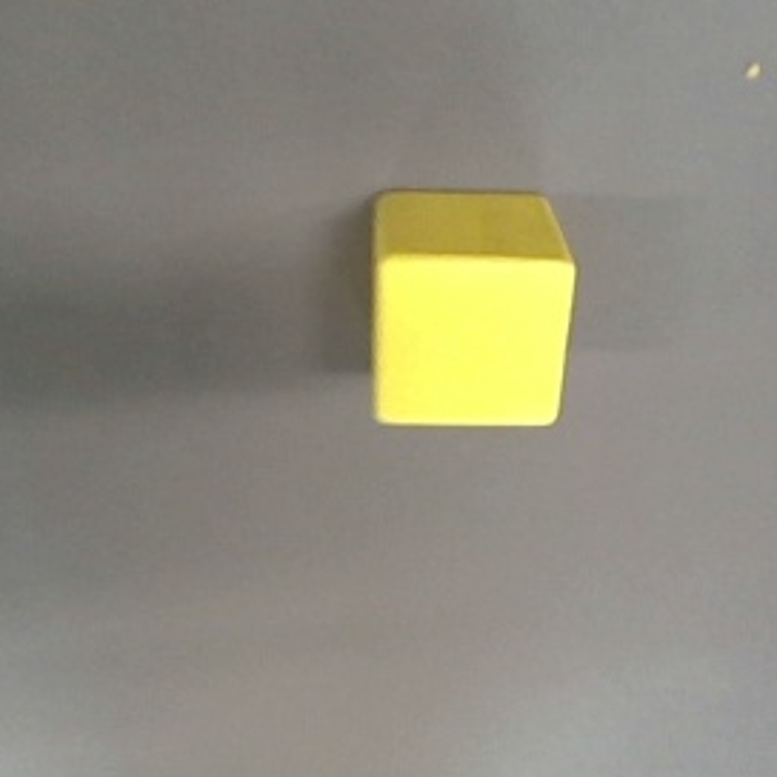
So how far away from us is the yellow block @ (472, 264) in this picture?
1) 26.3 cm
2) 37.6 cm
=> 1) 26.3 cm
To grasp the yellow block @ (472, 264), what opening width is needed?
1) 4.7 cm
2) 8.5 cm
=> 1) 4.7 cm
